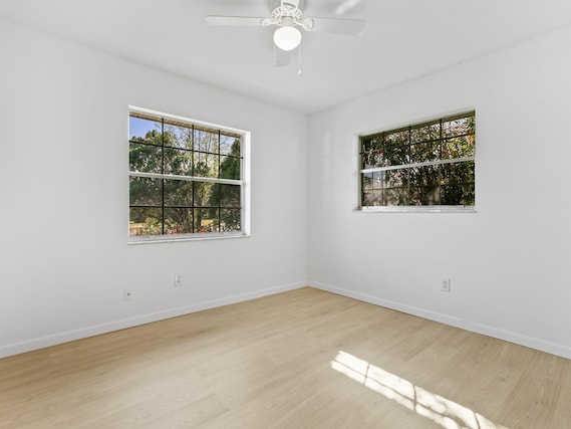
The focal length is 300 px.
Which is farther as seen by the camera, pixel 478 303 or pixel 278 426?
pixel 478 303

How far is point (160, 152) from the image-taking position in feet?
10.7

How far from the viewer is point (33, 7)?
2.22 metres

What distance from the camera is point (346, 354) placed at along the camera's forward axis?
2.41 metres

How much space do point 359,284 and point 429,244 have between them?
106 cm

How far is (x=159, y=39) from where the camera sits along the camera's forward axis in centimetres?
259

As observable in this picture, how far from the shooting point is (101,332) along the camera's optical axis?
279 centimetres

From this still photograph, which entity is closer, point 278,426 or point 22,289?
point 278,426

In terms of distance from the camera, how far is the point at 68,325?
263cm

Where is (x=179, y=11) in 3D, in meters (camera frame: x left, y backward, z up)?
(0.78, -2.24, 1.49)

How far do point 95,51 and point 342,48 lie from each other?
2.22 metres

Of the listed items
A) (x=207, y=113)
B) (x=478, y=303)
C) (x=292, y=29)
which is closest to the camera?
(x=292, y=29)

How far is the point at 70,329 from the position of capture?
2643 mm

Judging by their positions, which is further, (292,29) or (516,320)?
(516,320)

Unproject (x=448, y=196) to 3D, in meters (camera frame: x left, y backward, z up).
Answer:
(-1.71, -3.17, 0.19)

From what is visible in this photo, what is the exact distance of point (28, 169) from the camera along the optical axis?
2461mm

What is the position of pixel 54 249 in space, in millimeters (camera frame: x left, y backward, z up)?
(1942, -2569, -295)

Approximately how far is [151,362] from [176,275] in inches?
43.3

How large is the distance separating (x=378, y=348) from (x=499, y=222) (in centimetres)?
156

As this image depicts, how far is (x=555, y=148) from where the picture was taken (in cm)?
242

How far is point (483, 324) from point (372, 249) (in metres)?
1.34

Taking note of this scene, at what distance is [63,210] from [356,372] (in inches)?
106

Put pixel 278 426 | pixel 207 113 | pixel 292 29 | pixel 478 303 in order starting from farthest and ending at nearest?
pixel 207 113 > pixel 478 303 > pixel 292 29 > pixel 278 426
